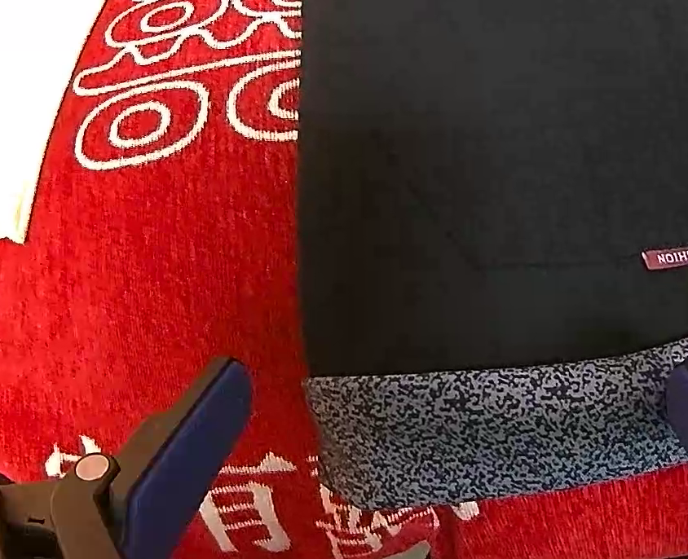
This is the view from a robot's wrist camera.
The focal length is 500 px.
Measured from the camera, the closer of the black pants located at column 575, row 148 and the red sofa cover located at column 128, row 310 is the black pants.
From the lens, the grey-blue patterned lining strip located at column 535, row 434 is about 112 millimeters away.
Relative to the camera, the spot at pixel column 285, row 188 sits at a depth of 209 millimeters.
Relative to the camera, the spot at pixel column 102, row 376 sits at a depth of 211 millimeters.
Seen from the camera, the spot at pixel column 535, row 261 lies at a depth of 126 millimeters.
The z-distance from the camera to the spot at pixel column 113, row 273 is 214 millimeters.
